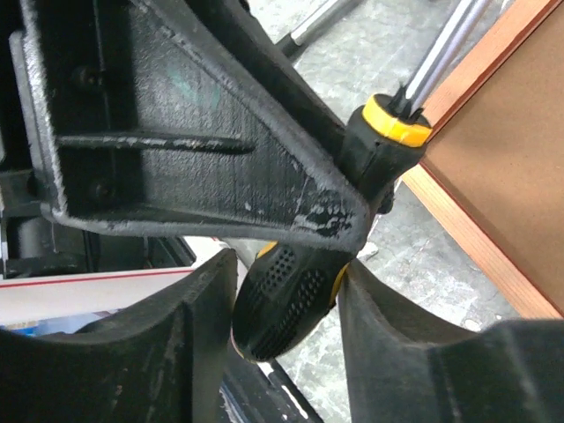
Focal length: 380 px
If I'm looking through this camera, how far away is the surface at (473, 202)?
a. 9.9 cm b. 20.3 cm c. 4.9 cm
b. 20.3 cm

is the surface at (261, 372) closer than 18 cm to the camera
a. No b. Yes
a. No

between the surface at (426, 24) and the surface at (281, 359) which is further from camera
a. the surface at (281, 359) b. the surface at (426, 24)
a. the surface at (281, 359)

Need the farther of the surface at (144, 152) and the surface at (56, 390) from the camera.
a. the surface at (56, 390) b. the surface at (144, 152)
b. the surface at (144, 152)

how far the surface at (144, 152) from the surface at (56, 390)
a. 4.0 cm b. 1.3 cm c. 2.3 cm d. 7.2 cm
d. 7.2 cm

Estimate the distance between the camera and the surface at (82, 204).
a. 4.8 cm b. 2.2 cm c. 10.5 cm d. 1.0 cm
c. 10.5 cm

